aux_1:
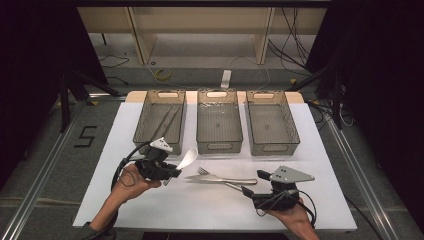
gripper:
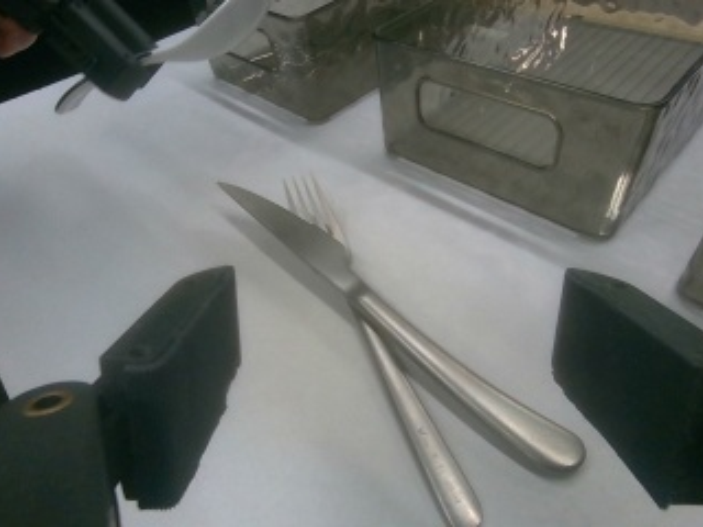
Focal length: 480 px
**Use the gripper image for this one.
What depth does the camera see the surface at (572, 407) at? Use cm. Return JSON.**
{"estimate_cm": 18.7}

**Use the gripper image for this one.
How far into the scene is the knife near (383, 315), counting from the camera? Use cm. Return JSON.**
{"estimate_cm": 21.5}

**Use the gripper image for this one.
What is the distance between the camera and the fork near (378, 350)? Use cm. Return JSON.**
{"estimate_cm": 21.1}

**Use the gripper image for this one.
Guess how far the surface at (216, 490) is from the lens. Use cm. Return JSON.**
{"estimate_cm": 18.1}

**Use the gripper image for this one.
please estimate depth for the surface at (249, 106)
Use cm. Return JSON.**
{"estimate_cm": 38.2}

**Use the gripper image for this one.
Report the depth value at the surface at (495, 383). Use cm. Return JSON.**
{"estimate_cm": 19.8}

